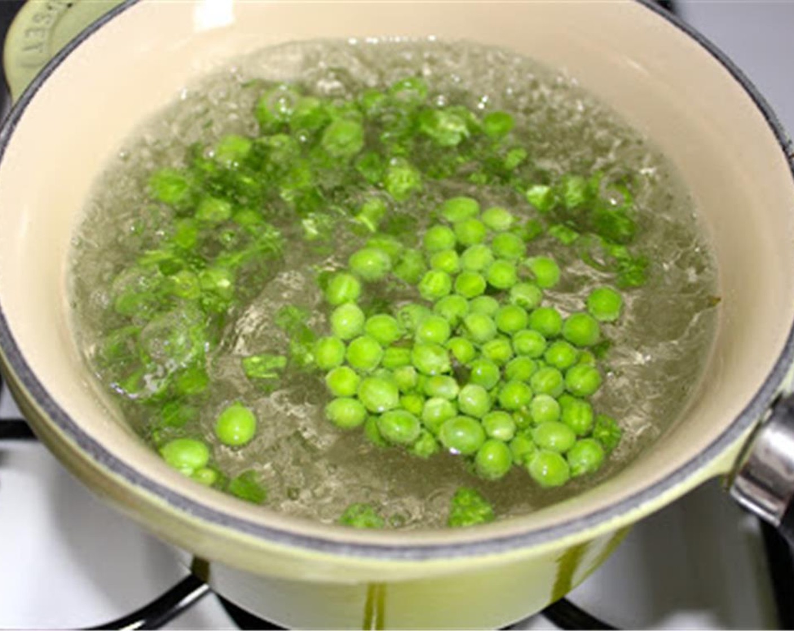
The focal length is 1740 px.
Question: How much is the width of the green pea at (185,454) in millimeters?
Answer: 8 millimetres

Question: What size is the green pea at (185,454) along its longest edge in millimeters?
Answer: 12 millimetres

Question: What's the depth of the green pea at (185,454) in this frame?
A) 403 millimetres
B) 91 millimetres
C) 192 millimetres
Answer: A) 403 millimetres

